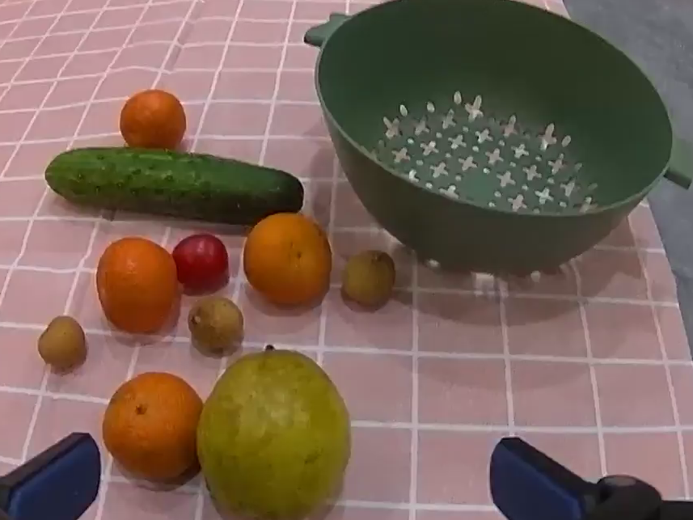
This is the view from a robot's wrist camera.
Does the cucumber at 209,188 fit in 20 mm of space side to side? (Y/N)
N

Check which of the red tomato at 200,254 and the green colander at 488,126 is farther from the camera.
The green colander is the more distant one.

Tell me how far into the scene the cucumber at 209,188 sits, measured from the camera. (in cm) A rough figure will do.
The depth is 32 cm.

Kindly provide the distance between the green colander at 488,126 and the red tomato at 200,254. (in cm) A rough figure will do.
It comes to 21 cm.

